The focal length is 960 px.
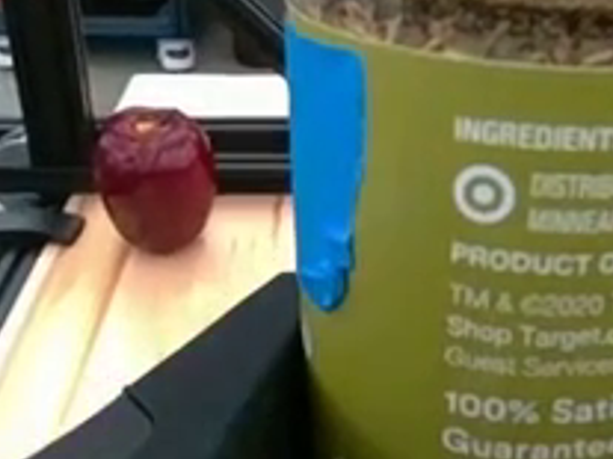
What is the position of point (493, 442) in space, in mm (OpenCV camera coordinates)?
(15, 17, 77)

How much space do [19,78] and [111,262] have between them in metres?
0.131

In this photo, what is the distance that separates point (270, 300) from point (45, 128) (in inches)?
22.07

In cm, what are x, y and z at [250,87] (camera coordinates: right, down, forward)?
(-4.3, -11.6, 78.5)

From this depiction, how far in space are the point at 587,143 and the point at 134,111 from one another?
0.536 meters

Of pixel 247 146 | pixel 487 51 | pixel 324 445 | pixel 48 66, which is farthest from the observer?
pixel 247 146

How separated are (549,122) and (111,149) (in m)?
0.517

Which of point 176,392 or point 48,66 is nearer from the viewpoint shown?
point 176,392

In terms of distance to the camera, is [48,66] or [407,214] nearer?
[407,214]

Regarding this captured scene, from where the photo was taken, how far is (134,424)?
73mm

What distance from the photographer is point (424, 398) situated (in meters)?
0.078

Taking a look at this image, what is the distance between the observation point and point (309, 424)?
9.3 centimetres

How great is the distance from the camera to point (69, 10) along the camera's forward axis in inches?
23.57

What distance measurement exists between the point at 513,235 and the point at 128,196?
0.513 m

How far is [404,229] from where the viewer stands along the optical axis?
7.3 centimetres

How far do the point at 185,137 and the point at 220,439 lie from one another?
50.7 centimetres

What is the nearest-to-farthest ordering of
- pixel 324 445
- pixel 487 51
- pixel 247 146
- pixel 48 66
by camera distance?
pixel 487 51
pixel 324 445
pixel 48 66
pixel 247 146

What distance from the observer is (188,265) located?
0.586 metres

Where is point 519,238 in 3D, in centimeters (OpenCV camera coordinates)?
(1.6, 0.1, 6.9)

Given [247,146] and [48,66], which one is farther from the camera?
[247,146]

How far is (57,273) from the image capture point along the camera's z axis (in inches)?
23.09

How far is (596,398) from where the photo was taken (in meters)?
0.074

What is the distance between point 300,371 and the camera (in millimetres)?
89
